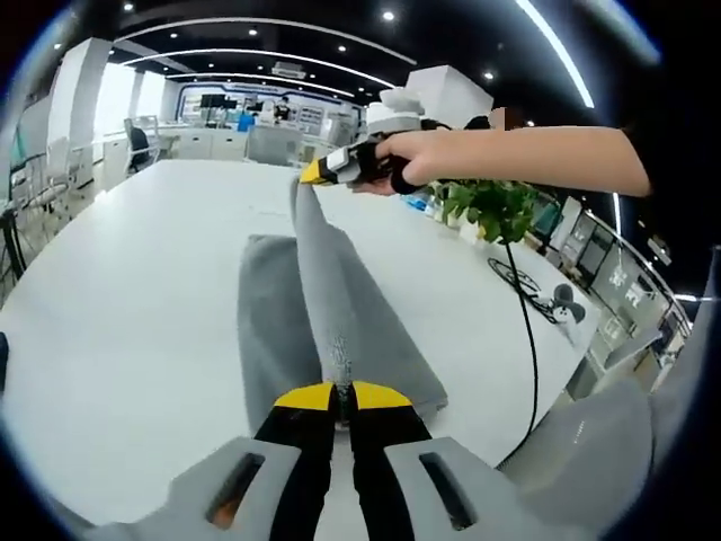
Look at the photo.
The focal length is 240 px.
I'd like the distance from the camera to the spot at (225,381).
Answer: 17.9 centimeters
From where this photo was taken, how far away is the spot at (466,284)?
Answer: 50.3 centimeters
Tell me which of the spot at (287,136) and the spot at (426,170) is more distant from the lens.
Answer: the spot at (287,136)
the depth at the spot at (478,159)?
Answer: 18.5 centimeters
